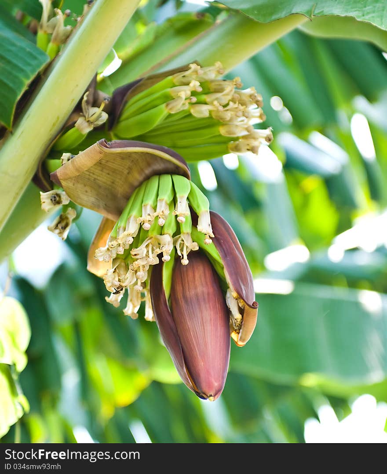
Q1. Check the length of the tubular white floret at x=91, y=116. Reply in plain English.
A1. It's 5.0 centimetres long.

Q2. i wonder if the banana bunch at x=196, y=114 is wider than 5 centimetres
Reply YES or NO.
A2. YES

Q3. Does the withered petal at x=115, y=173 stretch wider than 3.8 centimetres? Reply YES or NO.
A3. YES

